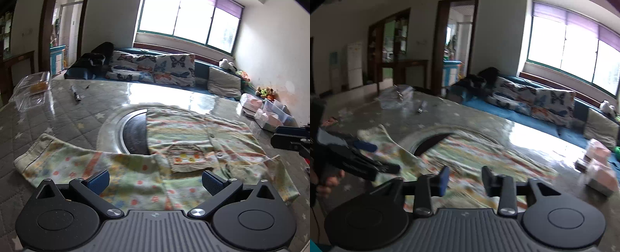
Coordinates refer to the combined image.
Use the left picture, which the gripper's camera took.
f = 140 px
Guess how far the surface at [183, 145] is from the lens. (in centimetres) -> 29.2
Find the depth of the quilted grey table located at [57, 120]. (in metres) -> 0.287
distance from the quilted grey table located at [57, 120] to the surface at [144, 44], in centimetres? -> 215.8
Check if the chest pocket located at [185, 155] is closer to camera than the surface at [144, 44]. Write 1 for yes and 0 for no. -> 1
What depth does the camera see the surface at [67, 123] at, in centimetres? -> 28.4
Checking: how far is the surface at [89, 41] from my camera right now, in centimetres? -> 157.6
